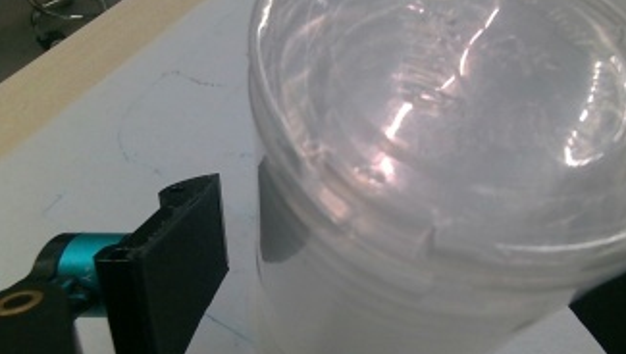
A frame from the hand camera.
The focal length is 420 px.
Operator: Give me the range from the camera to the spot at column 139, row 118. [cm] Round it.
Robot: 27 cm from the camera.
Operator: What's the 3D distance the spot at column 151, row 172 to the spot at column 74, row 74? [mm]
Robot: ~124 mm
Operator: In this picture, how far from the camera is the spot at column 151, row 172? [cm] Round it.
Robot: That's 25 cm.
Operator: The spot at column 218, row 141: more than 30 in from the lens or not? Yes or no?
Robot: No.
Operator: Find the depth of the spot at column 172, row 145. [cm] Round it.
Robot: 26 cm or so.
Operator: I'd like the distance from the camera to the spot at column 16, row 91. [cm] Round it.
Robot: That's 31 cm.
